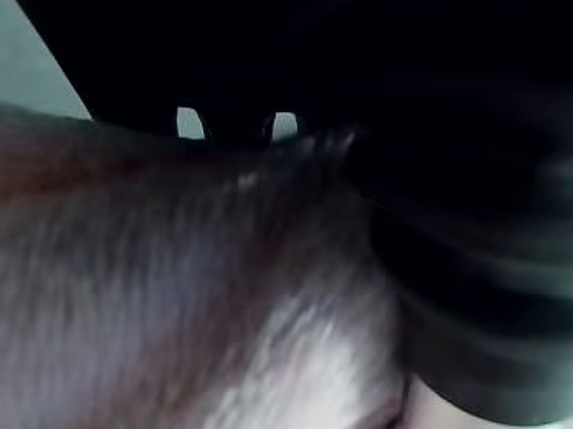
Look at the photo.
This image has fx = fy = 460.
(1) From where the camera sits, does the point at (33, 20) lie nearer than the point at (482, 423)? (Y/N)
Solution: N.
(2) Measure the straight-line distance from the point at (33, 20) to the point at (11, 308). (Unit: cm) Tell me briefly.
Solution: Somewhere around 5.7 cm.
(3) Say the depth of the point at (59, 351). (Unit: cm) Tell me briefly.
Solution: The camera is 9.3 cm from the point at (59, 351).
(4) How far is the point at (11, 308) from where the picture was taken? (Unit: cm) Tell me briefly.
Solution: Close to 9.2 cm.
